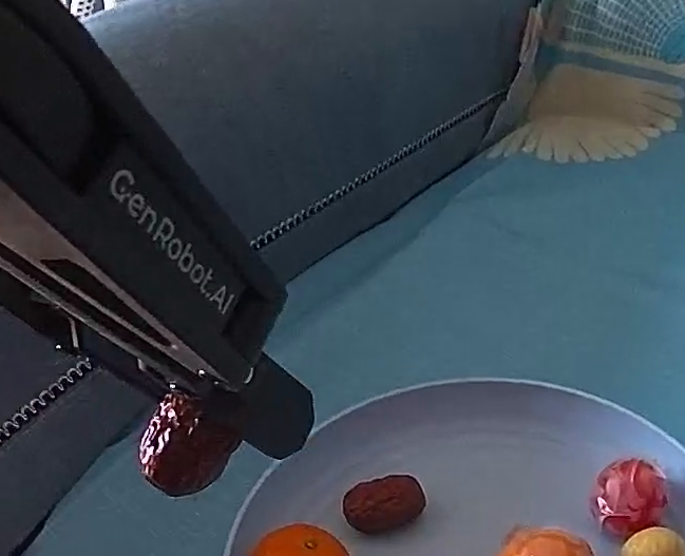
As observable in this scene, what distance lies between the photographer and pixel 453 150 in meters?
0.589

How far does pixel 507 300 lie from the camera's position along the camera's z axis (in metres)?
0.432

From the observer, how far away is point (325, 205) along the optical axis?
0.487 m

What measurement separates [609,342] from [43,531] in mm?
292

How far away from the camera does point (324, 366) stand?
1.288 ft

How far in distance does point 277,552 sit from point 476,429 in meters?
0.110

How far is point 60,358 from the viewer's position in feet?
1.150

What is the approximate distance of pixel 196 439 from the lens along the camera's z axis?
0.177 meters

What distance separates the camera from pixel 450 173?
0.598 metres

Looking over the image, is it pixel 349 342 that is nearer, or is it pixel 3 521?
pixel 3 521

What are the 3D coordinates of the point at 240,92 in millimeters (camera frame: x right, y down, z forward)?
(-58, -103, 429)

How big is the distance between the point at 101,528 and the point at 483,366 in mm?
199

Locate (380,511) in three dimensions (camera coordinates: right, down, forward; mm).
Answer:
(14, 91, 302)

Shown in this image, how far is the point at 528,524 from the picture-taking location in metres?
0.298

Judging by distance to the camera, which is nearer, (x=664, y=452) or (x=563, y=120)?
(x=664, y=452)

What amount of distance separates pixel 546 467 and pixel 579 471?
0.015m

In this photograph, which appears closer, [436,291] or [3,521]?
[3,521]

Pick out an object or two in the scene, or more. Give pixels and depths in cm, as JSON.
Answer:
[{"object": "pale plate", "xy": [488, 414], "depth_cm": 34.0}]
